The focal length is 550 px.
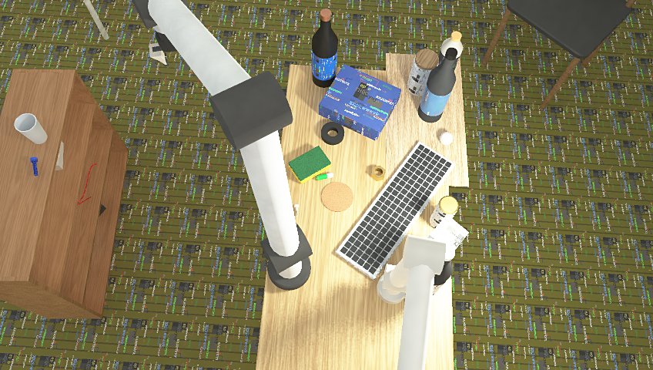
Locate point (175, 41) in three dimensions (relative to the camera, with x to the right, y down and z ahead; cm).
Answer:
(-27.4, -26.2, 99.4)

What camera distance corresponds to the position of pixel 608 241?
2526 mm

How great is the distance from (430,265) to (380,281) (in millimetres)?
494

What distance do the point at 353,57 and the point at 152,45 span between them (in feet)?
5.680

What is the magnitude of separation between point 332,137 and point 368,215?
268mm

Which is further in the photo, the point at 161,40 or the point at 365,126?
the point at 365,126

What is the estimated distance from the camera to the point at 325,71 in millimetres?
1657

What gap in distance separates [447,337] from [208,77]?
942 mm

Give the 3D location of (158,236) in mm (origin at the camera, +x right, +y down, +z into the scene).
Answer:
(-768, 234, 2490)

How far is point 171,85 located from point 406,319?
220.6cm

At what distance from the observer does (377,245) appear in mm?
1514

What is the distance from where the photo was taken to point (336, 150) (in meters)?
1.647

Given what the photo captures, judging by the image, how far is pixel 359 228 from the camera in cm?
153.0

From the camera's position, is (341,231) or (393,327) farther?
(341,231)

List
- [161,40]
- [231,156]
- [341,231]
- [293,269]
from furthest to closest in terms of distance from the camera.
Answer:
[231,156] > [341,231] > [293,269] > [161,40]

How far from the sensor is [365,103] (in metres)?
1.644

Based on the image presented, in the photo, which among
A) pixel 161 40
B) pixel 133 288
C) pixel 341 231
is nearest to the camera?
pixel 161 40

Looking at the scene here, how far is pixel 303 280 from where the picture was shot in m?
1.451

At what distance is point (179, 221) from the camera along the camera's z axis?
8.270 ft

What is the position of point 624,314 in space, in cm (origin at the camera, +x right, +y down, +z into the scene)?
(130.7, 56.8, 239.0)

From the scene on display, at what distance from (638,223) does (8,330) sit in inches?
112.50

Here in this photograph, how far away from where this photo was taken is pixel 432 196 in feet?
5.177
